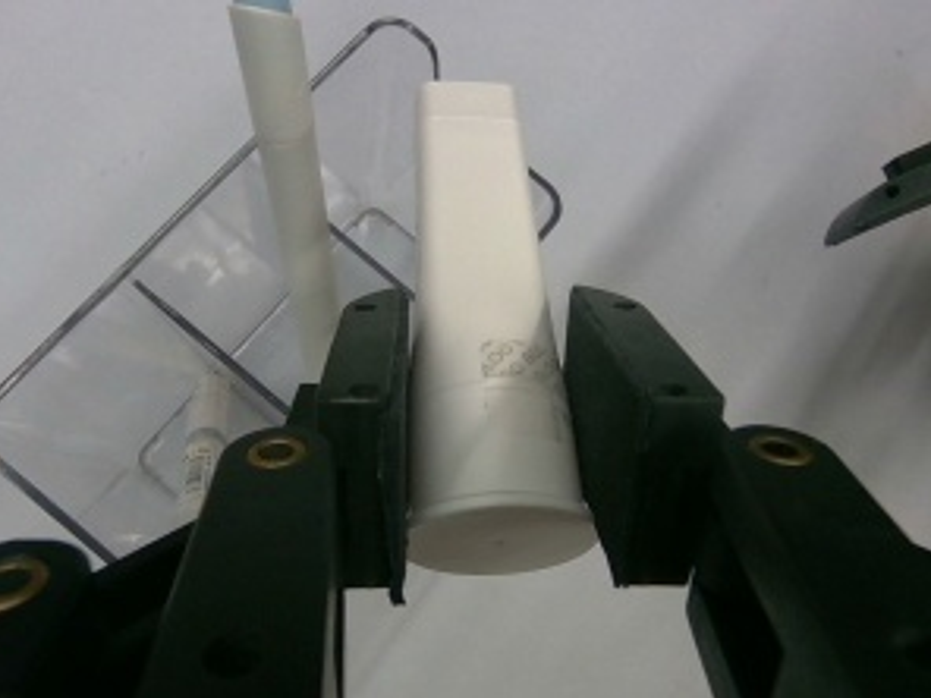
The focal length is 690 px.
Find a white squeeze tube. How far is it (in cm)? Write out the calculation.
Location: (294, 165)
Edge pixels: (269, 194), (322, 184)
Apparent size = √((322 - 269)² + (194 - 184)²) = 54 px
Actual size ≈ 1.2 cm
Distance = focal length · actual size / apparent size = 690 · 1.2 / 54 = 15.3 cm
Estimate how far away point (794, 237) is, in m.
0.28
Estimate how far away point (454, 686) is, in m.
0.23
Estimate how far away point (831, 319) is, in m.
0.27
